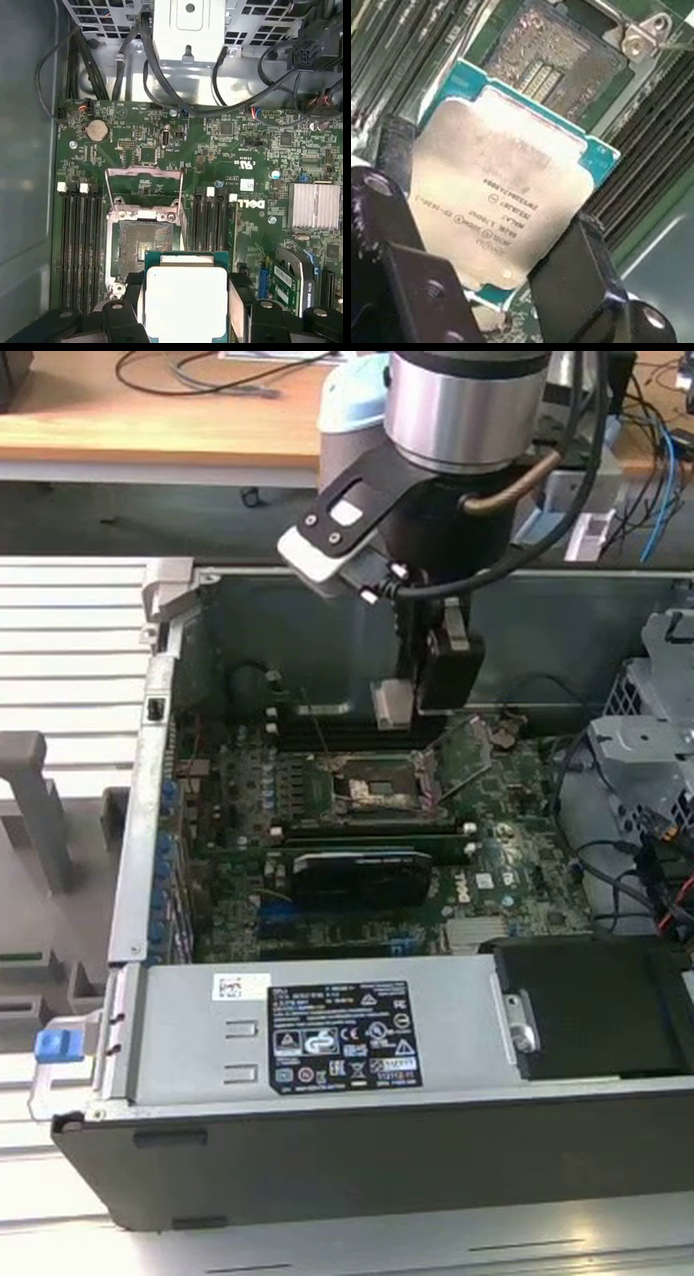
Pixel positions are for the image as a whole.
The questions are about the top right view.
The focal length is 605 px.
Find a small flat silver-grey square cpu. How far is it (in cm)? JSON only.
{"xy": [519, 177], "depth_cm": 14.1}
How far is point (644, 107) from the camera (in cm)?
26.4
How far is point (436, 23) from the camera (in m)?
0.246
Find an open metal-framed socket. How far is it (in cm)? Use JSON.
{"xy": [557, 35], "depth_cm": 24.8}
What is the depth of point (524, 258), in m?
0.152
